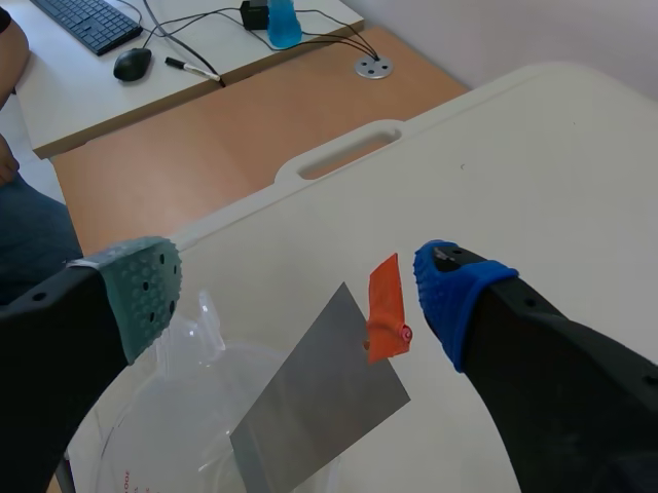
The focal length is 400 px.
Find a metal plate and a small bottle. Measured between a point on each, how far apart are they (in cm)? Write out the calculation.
Metal plate: at (368, 67), depth ≈ 77.4 cm
Small bottle: at (284, 30), depth ≈ 78.9 cm
Gap in the image plane ≈ 18.4 cm
Depth gap = 78.9 - 77.4 = 1.5 cm
Total distance = √(gap in the image plane² + depth gap²) = √(18.4² + 1.5²) = 18.5 cm
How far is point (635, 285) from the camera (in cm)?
27.3
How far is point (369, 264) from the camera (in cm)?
29.4
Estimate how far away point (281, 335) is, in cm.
26.9
